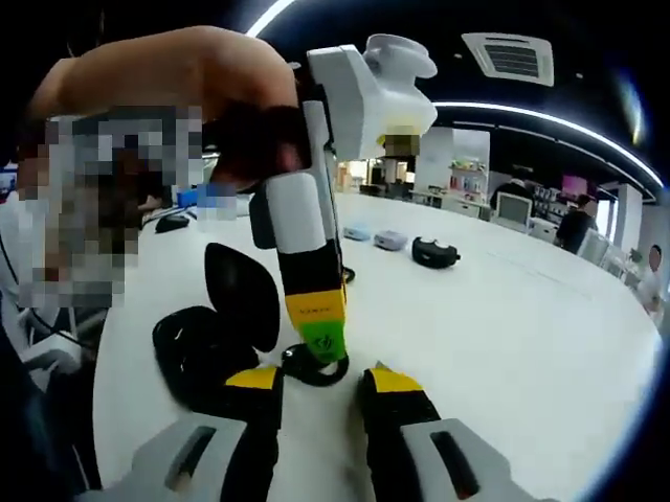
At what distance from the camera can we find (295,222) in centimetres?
8.2

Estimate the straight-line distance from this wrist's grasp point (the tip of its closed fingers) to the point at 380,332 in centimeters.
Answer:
4.7

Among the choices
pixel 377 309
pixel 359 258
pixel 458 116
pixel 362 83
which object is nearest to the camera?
pixel 362 83

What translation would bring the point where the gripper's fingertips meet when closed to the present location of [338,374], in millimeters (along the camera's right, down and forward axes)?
(-4, 11, -6)

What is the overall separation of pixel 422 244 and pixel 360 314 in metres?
0.171

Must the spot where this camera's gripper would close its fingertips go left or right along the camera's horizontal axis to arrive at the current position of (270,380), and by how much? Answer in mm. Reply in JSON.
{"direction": "left", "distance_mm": 37}

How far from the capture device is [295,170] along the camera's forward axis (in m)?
0.083

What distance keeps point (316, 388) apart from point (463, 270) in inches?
10.60

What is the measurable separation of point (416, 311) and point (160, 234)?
1.845 ft

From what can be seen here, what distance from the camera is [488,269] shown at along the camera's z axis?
0.285 metres

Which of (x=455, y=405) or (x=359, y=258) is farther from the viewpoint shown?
(x=359, y=258)

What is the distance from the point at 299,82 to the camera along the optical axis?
0.266 feet

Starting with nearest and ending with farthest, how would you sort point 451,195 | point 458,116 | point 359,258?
point 359,258, point 451,195, point 458,116

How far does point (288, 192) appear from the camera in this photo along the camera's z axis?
79 mm

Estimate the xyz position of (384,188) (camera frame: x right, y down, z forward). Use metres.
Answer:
(1.448, -1.911, 5.216)

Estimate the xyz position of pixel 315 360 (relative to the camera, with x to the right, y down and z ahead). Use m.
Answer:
(-0.007, 0.059, 0.126)

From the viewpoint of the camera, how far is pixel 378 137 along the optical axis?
105 millimetres

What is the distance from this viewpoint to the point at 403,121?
0.305 feet

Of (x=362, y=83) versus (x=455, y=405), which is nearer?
(x=362, y=83)

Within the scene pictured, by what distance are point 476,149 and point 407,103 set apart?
4210 millimetres

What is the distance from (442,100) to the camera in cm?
270.2

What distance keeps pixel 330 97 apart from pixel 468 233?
57.2cm

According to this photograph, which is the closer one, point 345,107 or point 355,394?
point 345,107

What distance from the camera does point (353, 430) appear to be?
88mm

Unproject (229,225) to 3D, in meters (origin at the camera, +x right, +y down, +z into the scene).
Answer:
(-0.234, -0.094, 0.489)

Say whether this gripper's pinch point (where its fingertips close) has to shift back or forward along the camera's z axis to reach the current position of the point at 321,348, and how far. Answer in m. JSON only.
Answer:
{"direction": "back", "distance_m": 0.022}

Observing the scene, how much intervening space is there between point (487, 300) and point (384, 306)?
128mm
